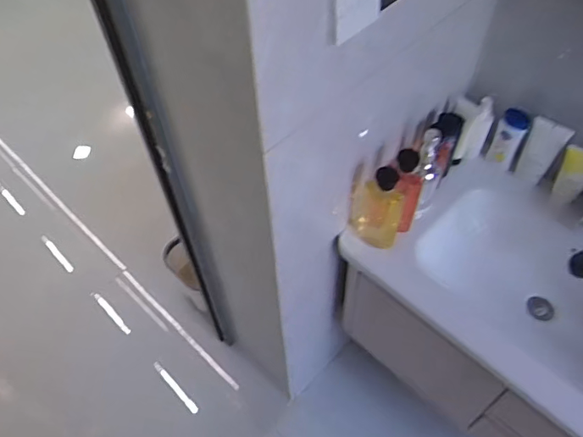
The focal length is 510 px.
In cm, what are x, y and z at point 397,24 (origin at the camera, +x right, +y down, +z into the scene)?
(16.3, -29.8, 78.1)

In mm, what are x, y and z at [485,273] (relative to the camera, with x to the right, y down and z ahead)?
(534, 153, 1402)

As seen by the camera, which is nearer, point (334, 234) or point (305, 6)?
point (305, 6)

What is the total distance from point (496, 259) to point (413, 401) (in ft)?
2.046

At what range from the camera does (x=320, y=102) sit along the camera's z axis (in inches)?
29.61

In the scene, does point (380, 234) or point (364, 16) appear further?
point (380, 234)

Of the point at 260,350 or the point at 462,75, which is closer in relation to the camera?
the point at 462,75

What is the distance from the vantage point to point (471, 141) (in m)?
1.245

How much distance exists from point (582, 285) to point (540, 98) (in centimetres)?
42.4

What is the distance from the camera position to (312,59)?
0.668 metres

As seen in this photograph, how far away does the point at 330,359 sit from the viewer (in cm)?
185.3

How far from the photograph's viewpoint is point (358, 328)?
156.0 centimetres

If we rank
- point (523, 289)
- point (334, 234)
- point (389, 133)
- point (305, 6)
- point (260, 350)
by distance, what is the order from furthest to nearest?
point (260, 350)
point (523, 289)
point (334, 234)
point (389, 133)
point (305, 6)

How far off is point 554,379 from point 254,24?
45.94 inches

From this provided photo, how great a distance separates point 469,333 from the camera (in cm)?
148.2

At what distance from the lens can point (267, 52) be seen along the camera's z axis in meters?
0.594

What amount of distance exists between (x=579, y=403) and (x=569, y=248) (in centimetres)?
38.9

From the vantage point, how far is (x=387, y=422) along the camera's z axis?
5.875 ft

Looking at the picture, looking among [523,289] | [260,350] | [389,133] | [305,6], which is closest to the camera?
[305,6]

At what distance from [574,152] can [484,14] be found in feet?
1.171

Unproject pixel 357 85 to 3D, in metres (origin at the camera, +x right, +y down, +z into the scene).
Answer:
(0.104, -0.209, 0.804)

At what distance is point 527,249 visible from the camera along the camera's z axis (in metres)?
1.285

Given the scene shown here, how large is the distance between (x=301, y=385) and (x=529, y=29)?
1.401 m
